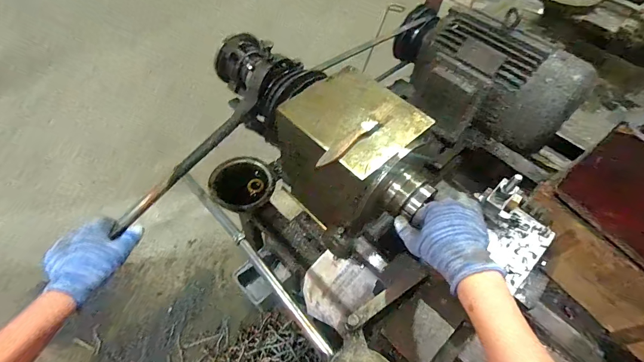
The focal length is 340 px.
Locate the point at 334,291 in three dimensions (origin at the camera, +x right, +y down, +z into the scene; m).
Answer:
(0.024, 0.207, 0.637)

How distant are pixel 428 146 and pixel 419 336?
1.385ft

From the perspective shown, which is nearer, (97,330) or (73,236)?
(73,236)

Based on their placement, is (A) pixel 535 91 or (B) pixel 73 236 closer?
(B) pixel 73 236

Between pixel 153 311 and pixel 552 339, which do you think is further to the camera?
pixel 153 311

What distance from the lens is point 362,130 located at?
1.528ft

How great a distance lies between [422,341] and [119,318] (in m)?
1.26

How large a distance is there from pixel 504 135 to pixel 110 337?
1428 millimetres

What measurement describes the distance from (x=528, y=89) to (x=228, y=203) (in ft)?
1.98

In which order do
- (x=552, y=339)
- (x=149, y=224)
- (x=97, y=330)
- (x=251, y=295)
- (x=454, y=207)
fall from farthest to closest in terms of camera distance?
(x=149, y=224)
(x=97, y=330)
(x=251, y=295)
(x=552, y=339)
(x=454, y=207)

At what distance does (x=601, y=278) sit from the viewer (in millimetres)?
571

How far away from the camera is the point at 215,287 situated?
135.9 cm

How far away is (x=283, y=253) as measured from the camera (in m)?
0.73

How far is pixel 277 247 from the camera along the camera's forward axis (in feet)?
2.42

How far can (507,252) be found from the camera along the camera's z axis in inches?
19.03

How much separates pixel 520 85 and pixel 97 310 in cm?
151.9

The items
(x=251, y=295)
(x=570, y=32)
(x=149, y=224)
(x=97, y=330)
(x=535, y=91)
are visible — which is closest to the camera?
(x=535, y=91)

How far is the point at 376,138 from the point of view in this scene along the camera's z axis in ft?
1.52

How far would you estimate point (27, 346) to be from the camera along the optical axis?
0.35 m

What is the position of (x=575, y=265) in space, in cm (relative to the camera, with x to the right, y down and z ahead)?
(45.2, 15.1, 60.7)

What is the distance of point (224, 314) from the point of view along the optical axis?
1.29m

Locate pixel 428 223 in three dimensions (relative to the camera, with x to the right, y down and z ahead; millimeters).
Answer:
(127, 51, 409)

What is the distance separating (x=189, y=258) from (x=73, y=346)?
0.47 meters
